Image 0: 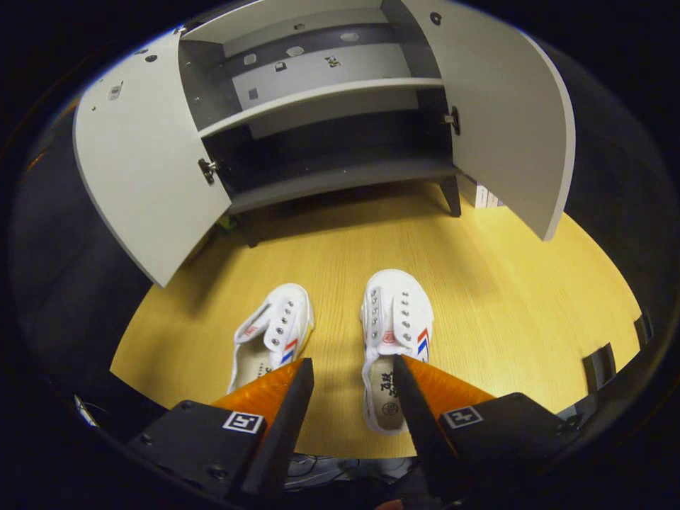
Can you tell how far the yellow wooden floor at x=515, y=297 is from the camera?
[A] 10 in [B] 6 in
A
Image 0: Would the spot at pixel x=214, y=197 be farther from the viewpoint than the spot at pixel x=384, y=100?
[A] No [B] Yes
A
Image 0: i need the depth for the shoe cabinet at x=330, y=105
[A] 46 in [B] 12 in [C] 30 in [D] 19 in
D
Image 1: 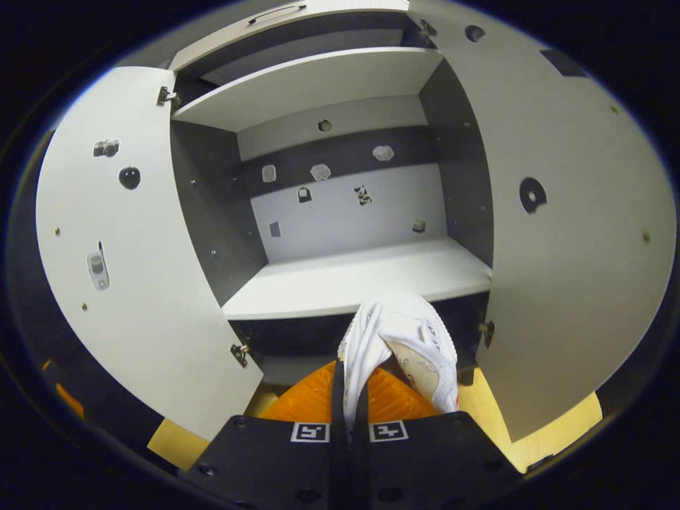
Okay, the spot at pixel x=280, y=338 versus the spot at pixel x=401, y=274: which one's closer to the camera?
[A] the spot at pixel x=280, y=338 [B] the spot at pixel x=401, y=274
B
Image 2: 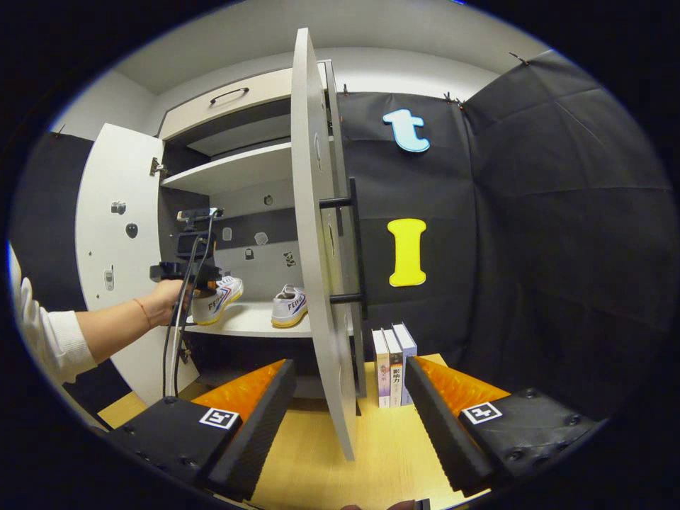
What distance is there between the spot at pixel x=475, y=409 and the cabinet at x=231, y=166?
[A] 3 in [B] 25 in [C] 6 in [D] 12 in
B
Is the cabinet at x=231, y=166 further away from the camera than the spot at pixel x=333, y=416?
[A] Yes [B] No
A
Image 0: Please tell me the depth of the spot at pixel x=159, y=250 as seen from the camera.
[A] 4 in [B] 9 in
B
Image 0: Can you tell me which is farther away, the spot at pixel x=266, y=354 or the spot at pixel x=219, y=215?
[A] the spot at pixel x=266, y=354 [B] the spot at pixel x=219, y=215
B
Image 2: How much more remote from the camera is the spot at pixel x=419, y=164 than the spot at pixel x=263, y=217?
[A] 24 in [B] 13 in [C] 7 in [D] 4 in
C
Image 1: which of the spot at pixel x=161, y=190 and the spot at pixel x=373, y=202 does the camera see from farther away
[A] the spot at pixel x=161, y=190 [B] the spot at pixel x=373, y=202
B
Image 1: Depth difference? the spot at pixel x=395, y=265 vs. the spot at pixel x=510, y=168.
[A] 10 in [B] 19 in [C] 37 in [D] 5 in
A
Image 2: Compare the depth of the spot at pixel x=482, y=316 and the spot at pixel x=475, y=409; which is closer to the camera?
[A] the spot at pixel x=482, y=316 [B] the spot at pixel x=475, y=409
B
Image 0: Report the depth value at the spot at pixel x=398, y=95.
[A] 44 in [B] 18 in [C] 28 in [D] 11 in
B
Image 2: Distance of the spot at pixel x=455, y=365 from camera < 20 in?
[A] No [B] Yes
A
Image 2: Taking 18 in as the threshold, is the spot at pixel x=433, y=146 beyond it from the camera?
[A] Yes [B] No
A
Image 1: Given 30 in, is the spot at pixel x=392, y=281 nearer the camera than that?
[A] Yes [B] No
A
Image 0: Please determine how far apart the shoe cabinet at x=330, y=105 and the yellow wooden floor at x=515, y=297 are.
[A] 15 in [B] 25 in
B
